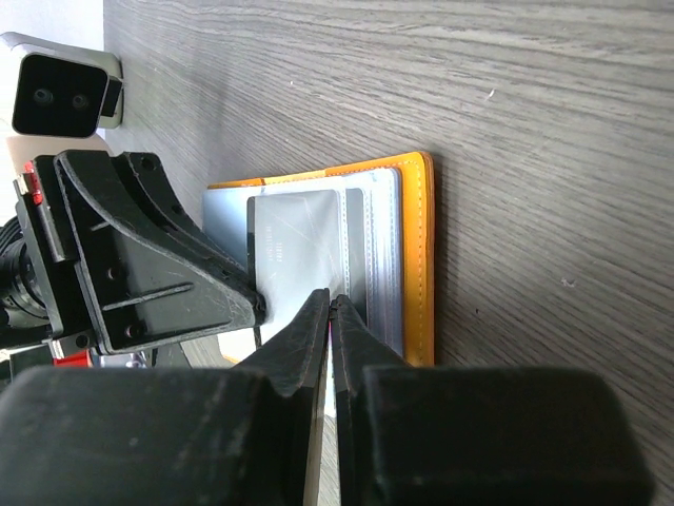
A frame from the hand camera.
Report the depth value at point (x=110, y=263). (in centimetres)
Answer:
19.8 cm from the camera.
depth of point (x=123, y=92)
(in centimetres)
Answer:
Somewhere near 47.9 cm.
How do point (x=605, y=207) and point (x=487, y=356) compare, which is closer to the camera?
Answer:
Point (x=605, y=207) is the nearer one.
Between point (x=106, y=229) and point (x=460, y=169), which is at greater depth?
Answer:
point (x=106, y=229)
At what distance from the camera does point (x=215, y=263) appear in centimetres?
Answer:
Estimated at 19.0 cm.
